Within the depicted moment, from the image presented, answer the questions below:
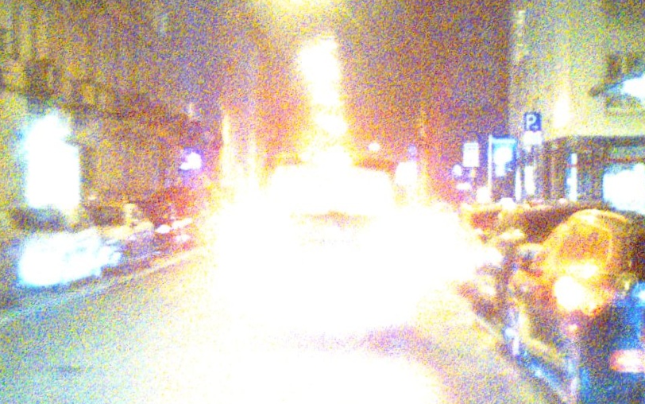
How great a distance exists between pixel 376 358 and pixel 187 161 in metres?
54.1

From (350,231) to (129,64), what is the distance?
1648 inches

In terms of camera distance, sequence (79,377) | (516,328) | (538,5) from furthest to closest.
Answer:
(538,5) > (516,328) > (79,377)

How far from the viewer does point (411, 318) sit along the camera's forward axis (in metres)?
13.5

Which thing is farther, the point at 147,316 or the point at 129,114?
the point at 129,114

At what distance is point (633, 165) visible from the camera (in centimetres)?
4948

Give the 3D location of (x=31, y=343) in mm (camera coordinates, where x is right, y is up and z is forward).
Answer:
(-2983, -1384, 13009)

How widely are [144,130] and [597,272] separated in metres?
47.9

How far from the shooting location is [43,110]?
34.3 meters

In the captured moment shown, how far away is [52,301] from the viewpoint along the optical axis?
58.7ft

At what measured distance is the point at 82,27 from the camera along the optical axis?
144ft

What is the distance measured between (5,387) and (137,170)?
45.1m

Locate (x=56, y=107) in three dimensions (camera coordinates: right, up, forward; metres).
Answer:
(-7.17, 2.43, 34.32)

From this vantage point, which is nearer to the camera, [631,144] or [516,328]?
[516,328]

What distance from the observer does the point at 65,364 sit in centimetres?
1181

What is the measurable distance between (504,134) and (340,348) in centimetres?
1786

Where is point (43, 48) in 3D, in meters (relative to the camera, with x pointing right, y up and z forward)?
(-8.39, 4.40, 38.21)

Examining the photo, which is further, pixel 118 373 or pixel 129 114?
pixel 129 114

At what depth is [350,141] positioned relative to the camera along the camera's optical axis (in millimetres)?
13473

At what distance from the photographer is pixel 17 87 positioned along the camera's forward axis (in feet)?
113

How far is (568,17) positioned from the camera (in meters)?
41.9

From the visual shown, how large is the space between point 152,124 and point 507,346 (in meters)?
44.0

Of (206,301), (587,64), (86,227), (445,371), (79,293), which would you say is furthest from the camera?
(587,64)
